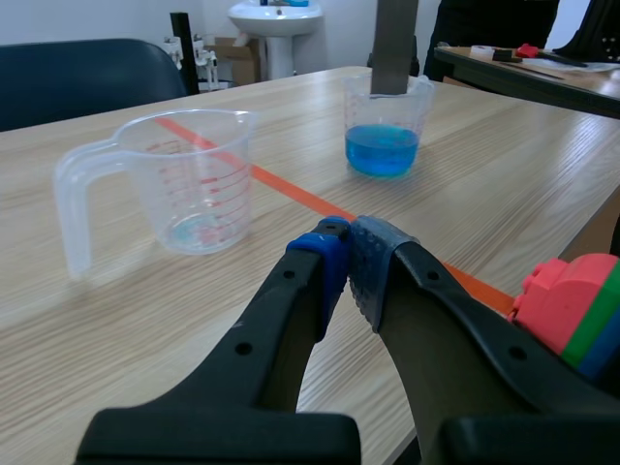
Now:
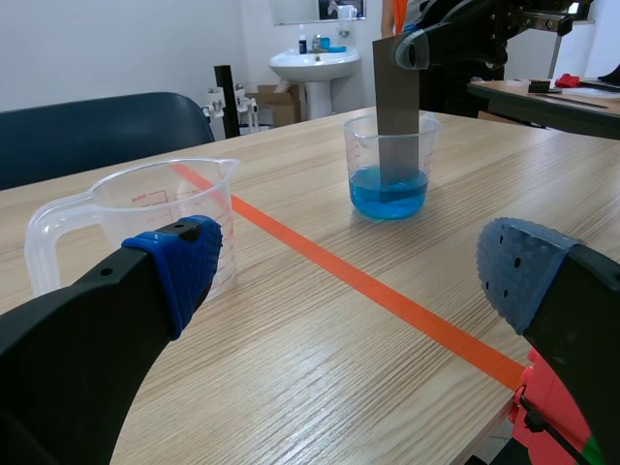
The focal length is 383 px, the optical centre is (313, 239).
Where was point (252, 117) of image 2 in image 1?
[211, 72]
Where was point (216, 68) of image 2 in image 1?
[173, 15]
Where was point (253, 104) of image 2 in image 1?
[212, 57]
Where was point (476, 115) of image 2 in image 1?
[442, 80]
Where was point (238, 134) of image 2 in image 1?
[198, 89]
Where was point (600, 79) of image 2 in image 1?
[554, 52]
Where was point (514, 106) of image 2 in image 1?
[479, 72]
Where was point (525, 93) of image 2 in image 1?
[490, 61]
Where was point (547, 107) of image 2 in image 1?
[511, 75]
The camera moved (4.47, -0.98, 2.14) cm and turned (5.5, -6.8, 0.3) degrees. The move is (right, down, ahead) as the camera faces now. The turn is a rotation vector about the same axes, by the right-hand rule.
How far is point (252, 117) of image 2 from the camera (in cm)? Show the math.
Match in image 1: (211, 72)
Lens distortion: small
Corrected for the turn = (211, 72) rotated by (-5.5, 6.8, -0.3) degrees = (260, 118)
Shift in x = 260 - 252 = 8 px, too small to triangulate
Depth by eye ≈ 222.1 cm
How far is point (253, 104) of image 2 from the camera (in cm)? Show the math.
Match in image 1: (212, 57)
Lens distortion: small
Corrected for the turn = (212, 57) rotated by (-5.5, 6.8, -0.3) degrees = (262, 104)
Shift in x = 262 - 253 = 9 px, too small to triangulate
Depth by eye ≈ 216.9 cm
